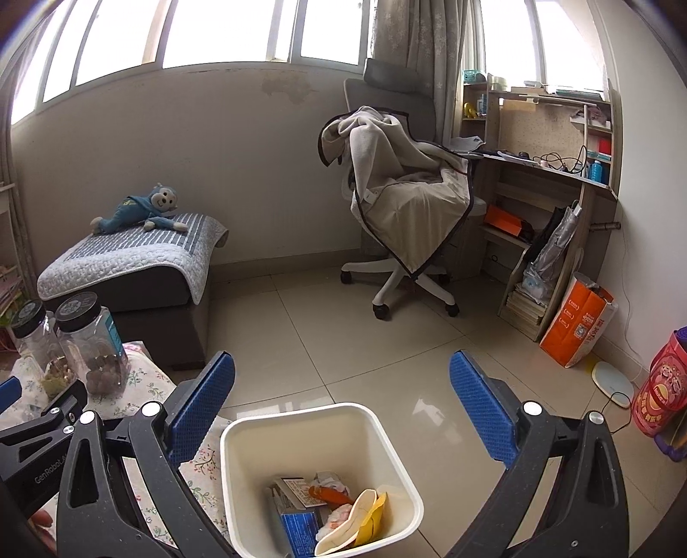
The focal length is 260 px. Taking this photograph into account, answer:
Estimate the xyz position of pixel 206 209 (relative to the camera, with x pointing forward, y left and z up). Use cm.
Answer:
(103.8, 61.2, 31.9)

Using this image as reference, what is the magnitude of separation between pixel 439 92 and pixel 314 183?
822 millimetres

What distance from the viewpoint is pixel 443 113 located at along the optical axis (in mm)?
1081

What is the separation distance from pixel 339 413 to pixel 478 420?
317 mm

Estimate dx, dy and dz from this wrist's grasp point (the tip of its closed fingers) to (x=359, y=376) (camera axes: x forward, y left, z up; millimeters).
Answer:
(626, -44, -247)

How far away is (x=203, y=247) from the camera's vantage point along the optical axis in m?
0.746

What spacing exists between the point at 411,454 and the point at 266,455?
1.199ft

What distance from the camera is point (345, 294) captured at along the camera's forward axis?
1183mm

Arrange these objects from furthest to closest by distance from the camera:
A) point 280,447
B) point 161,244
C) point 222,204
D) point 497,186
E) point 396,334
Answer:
point 497,186
point 222,204
point 396,334
point 161,244
point 280,447

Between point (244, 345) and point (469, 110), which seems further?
point (469, 110)

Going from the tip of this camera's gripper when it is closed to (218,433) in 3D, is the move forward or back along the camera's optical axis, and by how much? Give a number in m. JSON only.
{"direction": "forward", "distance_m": 0.188}

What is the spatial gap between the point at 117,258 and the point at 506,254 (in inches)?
69.87

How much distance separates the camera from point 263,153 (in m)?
1.047

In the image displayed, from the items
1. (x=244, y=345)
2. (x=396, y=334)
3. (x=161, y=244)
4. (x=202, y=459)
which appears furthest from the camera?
(x=396, y=334)

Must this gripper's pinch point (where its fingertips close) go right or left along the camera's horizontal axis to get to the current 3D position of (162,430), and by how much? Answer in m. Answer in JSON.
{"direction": "left", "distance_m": 0.058}

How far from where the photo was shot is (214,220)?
95.4 centimetres

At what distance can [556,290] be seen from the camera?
2.585 ft

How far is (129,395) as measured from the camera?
0.973ft

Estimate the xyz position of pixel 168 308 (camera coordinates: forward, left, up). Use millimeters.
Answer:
(563, 444, -70)

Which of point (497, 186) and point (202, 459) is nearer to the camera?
point (202, 459)

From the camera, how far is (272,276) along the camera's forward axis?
4.216ft

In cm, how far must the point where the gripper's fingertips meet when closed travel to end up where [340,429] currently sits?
30.2

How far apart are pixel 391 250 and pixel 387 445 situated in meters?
0.619

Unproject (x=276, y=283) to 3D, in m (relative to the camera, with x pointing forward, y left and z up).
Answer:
(1.227, 0.317, -0.012)

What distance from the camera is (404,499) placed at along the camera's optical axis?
240 mm

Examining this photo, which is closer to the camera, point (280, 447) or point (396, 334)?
point (280, 447)

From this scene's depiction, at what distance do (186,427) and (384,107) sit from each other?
130.6cm
